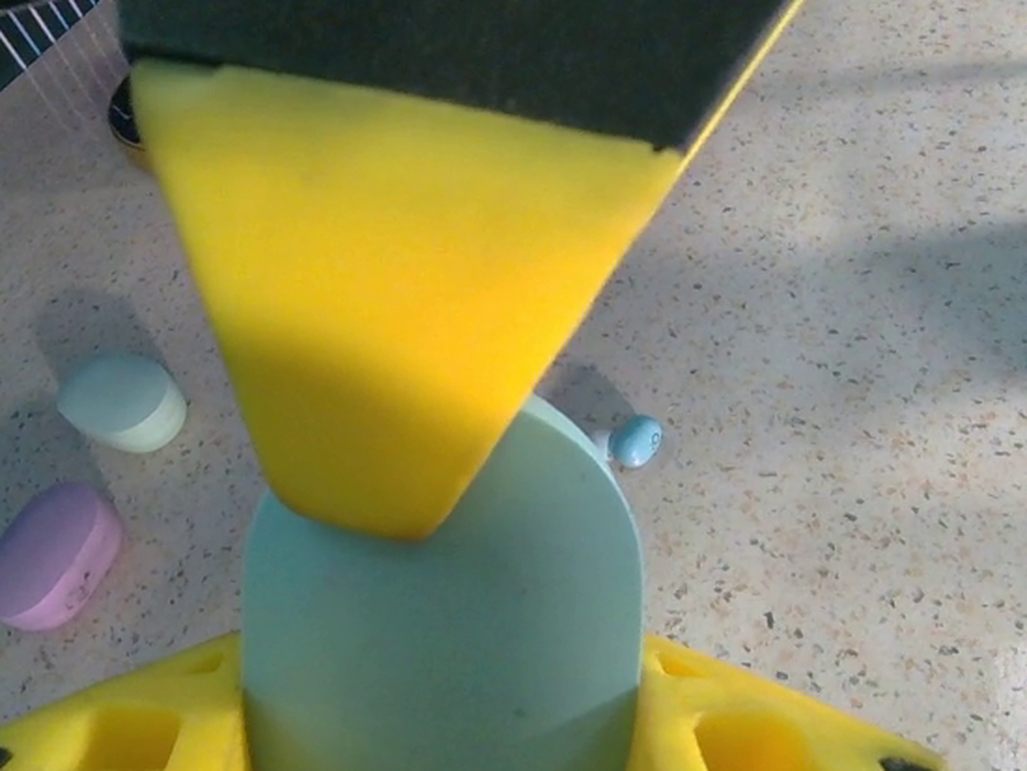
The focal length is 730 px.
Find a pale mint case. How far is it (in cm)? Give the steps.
Pixel: (122, 404)
Edge pixels: (67, 378), (184, 423)
Size in pixels = sqrt((184 - 67)^2 + (423 - 378)^2) = 125 px
Actual size ≈ 5.8 cm
Distance from the camera = focal length * actual size / size in pixels = 730 * 5.8 / 125 = 33.9 cm
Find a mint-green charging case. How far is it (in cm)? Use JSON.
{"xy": [437, 656], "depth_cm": 6.8}
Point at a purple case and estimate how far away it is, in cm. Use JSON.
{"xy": [53, 555], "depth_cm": 28.0}
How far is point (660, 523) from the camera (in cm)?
26.3
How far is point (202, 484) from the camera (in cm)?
31.6
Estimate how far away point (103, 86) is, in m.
0.535
